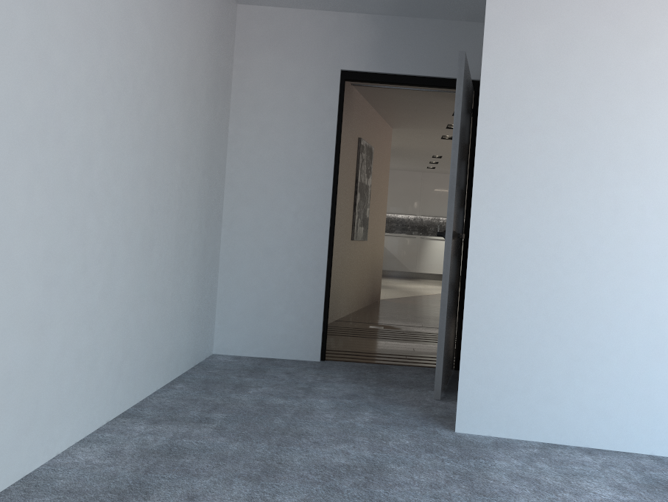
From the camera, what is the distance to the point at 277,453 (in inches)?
107

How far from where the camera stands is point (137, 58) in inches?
120

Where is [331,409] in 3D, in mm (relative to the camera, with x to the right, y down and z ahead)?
(-13, 831, 3436)

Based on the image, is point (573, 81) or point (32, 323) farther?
point (573, 81)

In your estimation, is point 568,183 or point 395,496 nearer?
point 395,496

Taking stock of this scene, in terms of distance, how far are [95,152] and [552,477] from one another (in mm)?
2271

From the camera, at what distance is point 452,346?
4.38 meters

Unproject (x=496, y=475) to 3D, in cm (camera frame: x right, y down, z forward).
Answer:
(65, 90, 257)

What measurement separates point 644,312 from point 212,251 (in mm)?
2808

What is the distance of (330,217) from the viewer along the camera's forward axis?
4666 mm

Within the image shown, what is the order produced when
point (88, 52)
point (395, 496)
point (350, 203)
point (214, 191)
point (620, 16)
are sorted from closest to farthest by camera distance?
point (395, 496), point (88, 52), point (620, 16), point (214, 191), point (350, 203)

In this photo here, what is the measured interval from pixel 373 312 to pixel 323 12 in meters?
4.10

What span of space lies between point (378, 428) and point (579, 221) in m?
1.38

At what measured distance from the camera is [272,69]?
4.67 meters

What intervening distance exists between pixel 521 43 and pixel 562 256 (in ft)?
3.43

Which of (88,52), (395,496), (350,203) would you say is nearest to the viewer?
(395,496)

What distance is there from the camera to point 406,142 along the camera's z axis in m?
10.6

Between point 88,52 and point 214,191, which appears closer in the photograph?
point 88,52

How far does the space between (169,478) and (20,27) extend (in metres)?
1.60

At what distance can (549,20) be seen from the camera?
3.00 m

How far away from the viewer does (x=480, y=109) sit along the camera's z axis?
3083mm

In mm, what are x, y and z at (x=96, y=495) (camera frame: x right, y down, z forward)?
(-783, 810, 2252)

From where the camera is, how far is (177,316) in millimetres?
3913
